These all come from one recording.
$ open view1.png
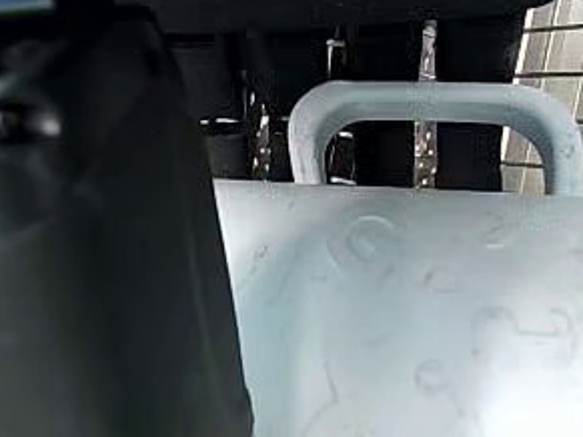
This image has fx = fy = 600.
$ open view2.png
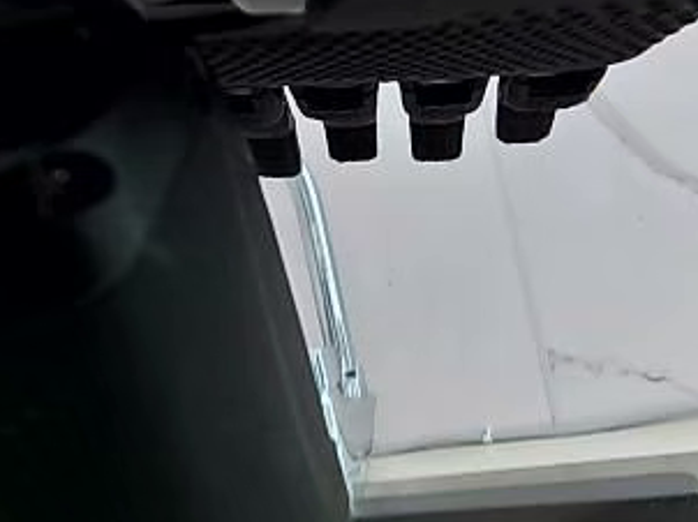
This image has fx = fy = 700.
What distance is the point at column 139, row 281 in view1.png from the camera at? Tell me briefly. I'd say 54 millimetres.
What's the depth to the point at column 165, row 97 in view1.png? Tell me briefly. The depth is 61 millimetres.
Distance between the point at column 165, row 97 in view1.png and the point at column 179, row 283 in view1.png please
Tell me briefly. The distance is about 19 millimetres.
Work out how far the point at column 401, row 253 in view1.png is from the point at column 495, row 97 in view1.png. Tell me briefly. About 43 millimetres apart.
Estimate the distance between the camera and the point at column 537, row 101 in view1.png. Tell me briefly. Depth: 118 millimetres.
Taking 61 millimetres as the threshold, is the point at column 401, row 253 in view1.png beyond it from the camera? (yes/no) yes
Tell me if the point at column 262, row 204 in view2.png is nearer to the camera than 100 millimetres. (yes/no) yes
